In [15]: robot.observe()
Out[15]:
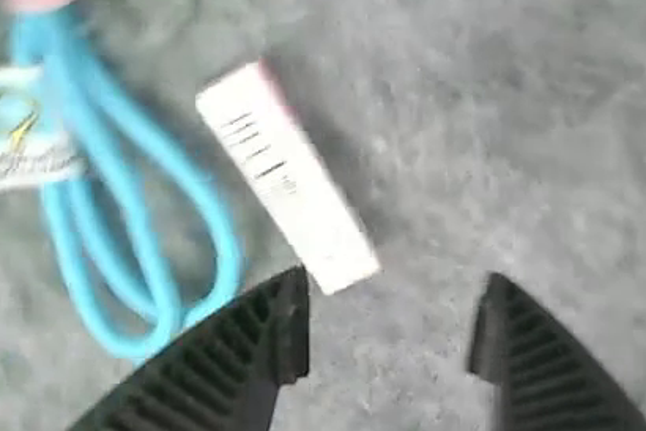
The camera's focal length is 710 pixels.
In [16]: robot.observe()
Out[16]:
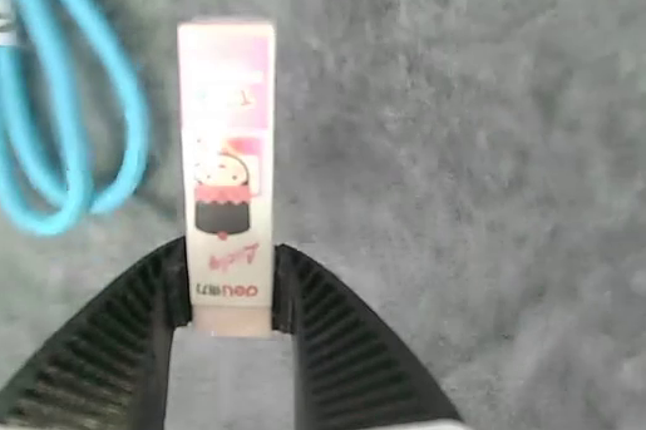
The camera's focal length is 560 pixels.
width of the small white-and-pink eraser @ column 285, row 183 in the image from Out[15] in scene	19 millimeters
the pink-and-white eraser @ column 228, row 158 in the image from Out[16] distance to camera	111 millimeters
